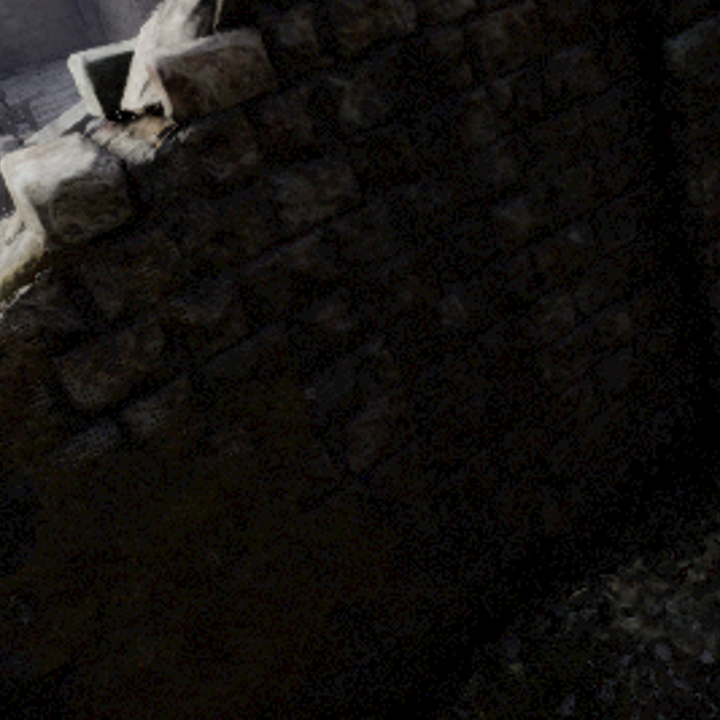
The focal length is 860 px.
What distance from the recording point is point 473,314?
19.3 feet

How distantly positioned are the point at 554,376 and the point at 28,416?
11.3 feet

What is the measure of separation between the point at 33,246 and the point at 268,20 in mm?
1595

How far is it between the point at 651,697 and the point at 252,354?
3612mm

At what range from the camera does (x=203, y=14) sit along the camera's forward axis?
14.5 ft

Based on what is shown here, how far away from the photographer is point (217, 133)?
15.2ft

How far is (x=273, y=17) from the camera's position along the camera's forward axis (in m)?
4.49

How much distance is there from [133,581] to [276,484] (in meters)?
0.85

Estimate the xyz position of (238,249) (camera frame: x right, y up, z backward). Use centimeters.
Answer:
(-63, 64, -494)

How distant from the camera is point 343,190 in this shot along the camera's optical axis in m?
5.09

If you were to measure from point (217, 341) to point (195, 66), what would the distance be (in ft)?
4.96

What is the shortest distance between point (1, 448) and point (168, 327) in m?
0.91

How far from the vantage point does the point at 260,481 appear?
5.56 m

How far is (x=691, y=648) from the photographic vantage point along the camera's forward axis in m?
6.35

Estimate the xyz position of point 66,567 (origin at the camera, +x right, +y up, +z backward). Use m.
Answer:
(-1.42, -0.97, -5.17)

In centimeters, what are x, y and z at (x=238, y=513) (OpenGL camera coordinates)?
(-63, -82, -557)

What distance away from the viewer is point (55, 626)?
5.25 metres

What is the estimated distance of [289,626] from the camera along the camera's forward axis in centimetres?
597
